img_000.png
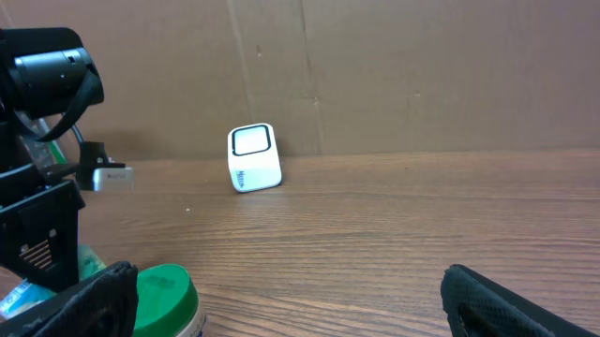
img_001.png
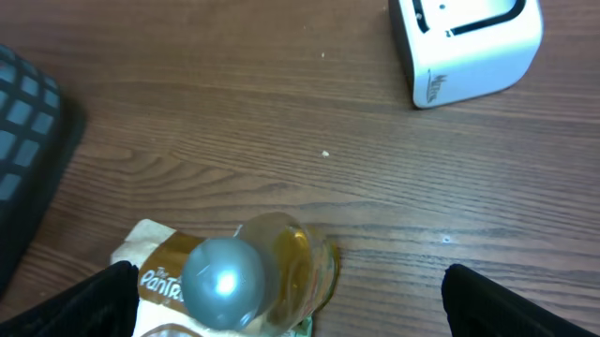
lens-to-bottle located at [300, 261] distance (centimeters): 14.0
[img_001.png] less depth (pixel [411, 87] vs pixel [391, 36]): pixel [411, 87]
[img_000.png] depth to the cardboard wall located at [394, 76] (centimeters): 54.7
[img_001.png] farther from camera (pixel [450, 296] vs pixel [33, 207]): pixel [33, 207]
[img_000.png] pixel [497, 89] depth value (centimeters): 50.8
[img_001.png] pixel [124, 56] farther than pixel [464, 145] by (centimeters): 13.7
